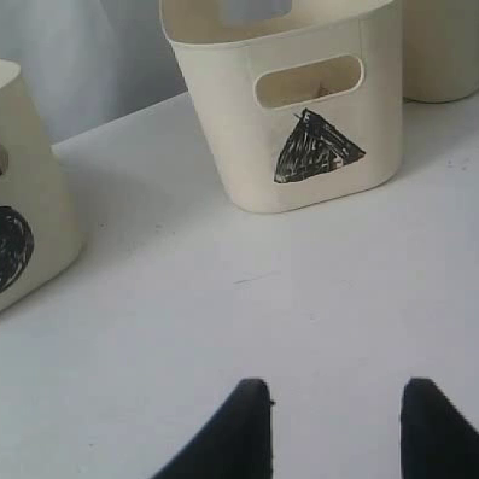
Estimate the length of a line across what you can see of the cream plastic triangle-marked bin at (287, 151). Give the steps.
Actual span ≈ 15.9 cm
Edges: (196, 106), (401, 106)
Span in pixels = 401 - 196 = 205 px
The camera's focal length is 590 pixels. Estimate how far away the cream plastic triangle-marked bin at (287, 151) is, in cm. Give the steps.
Distance = focal length × actual span / span in pixels = 590 × 15.9 / 205 = 45.8 cm
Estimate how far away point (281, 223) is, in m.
0.48
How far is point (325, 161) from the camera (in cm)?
46.9
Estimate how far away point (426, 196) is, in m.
0.48
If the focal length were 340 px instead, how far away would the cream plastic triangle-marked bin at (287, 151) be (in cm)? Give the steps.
Distance = focal length × actual span / span in pixels = 340 × 15.9 / 205 = 26.4 cm
